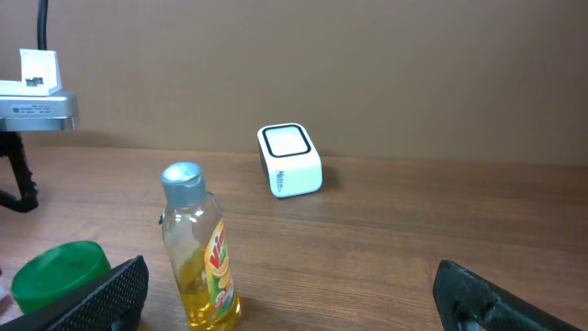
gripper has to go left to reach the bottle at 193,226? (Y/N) Y.
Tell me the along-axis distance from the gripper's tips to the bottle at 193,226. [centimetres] Looks like 11cm.
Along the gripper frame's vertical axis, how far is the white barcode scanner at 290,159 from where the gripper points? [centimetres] Shift 12cm down.
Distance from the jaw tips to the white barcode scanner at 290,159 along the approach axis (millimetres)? Roughly 371mm ahead of the tips.
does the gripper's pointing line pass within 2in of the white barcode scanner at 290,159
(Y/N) N.
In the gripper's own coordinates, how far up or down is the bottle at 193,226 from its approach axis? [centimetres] The gripper should go 7cm down.
